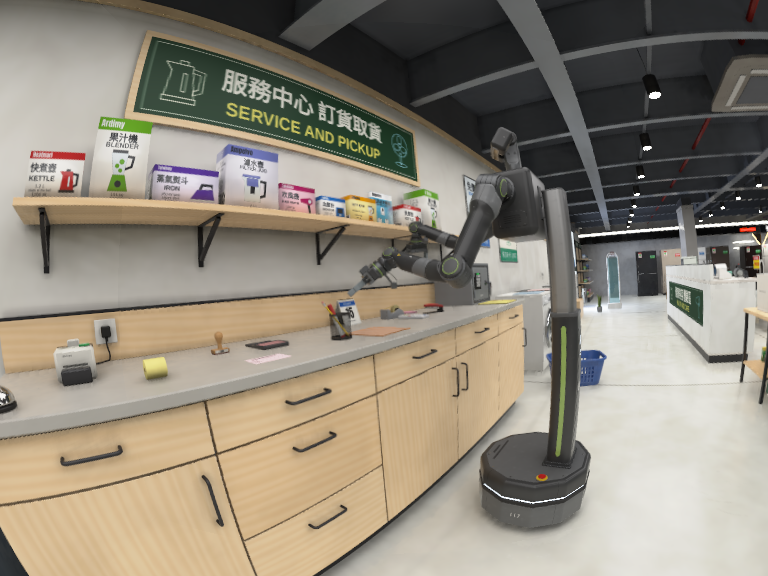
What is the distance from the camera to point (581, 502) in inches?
42.76

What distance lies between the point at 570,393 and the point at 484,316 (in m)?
0.766

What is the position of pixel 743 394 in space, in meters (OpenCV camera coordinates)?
(2.888, 0.856, 1.503)

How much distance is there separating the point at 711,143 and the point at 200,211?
584.8 centimetres

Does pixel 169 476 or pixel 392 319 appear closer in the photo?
pixel 169 476

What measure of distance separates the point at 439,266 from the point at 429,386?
0.577 m

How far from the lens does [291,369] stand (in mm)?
855

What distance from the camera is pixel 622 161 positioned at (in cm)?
382.2

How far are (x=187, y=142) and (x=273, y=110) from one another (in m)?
0.511

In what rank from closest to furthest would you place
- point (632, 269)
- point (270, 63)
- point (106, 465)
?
point (106, 465)
point (270, 63)
point (632, 269)

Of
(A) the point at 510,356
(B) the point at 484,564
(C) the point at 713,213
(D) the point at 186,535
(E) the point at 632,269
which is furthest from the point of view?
(E) the point at 632,269

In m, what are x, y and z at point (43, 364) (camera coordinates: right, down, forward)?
(-1.124, 0.252, 0.689)

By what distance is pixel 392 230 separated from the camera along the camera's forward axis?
6.234 ft

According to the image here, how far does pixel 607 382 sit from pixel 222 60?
378.8 cm

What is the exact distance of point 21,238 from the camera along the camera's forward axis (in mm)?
668

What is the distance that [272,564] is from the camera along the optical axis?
2.413 feet

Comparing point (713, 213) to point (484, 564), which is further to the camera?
point (713, 213)

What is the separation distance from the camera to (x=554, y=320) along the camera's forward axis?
1.183 m

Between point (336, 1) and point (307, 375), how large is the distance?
1.770m

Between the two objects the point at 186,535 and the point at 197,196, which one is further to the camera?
the point at 197,196

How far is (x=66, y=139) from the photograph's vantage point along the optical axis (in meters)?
0.772

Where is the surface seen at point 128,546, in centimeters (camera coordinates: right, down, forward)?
(-58.3, 59.0, 44.9)

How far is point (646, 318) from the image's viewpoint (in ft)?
17.932
